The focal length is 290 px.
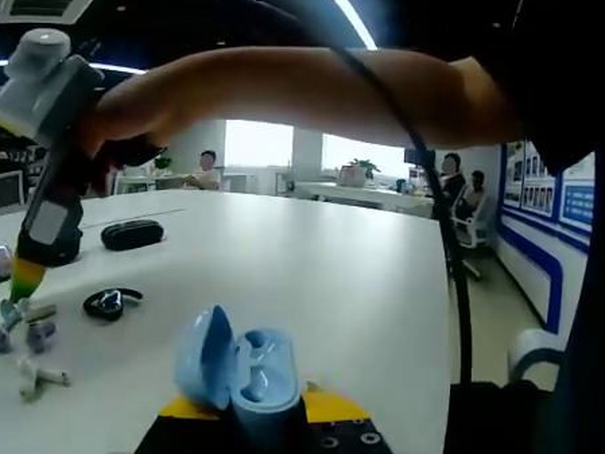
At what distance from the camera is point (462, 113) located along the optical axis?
18.9 centimetres

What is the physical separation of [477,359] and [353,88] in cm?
157.3

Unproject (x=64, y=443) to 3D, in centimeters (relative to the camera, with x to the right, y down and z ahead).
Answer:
(-9.3, 8.6, 5.7)

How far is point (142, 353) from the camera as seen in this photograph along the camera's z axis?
131 millimetres

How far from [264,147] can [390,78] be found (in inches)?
211.69

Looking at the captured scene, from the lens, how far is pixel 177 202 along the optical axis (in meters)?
0.753

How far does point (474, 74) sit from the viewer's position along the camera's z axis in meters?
0.178

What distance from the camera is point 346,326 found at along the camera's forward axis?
0.190 metres

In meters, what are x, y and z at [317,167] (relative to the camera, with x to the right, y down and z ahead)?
(0.271, -1.030, 4.884)

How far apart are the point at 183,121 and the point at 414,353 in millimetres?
228

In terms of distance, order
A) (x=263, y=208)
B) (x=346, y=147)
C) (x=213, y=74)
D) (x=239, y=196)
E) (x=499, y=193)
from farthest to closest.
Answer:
(x=346, y=147)
(x=499, y=193)
(x=239, y=196)
(x=263, y=208)
(x=213, y=74)

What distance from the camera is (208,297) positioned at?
0.704ft

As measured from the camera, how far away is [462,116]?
190 mm

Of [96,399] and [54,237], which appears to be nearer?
[96,399]

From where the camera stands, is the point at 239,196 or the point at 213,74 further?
the point at 239,196

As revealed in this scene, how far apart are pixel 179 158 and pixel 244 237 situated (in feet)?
20.204

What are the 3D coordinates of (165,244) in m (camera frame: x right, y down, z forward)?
(-0.183, 0.021, 0.348)

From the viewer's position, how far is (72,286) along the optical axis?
19.4 cm

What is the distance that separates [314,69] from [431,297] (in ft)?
0.724

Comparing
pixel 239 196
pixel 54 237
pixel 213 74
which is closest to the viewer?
pixel 54 237

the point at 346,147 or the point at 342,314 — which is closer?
the point at 342,314

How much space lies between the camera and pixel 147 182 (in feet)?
11.369

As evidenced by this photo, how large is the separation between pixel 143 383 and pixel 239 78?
196 mm
